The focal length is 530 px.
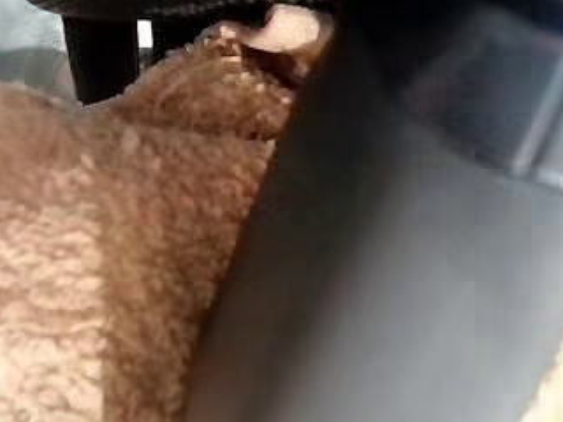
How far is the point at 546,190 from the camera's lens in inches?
2.44

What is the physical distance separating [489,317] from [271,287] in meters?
0.03

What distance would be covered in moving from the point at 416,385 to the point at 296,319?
0.02 m

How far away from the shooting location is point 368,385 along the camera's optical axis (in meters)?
0.07

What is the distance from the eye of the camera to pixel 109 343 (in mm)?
81

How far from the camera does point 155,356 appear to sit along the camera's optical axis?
0.08m

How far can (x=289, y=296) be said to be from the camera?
0.231 ft

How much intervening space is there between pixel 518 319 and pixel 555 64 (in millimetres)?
30

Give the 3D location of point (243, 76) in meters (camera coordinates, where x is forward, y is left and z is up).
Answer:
(0.080, 0.006, 0.021)

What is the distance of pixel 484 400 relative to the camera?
7.1 centimetres

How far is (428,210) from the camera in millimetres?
63

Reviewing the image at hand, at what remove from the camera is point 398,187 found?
6.3 cm

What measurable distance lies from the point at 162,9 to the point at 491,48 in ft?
0.14

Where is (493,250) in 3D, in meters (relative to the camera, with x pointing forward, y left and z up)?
(0.064, -0.024, -0.004)

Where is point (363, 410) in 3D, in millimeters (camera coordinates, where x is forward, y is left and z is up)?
(70, -10, -24)

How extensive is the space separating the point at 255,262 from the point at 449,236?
0.03m

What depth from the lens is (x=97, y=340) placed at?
0.08 metres
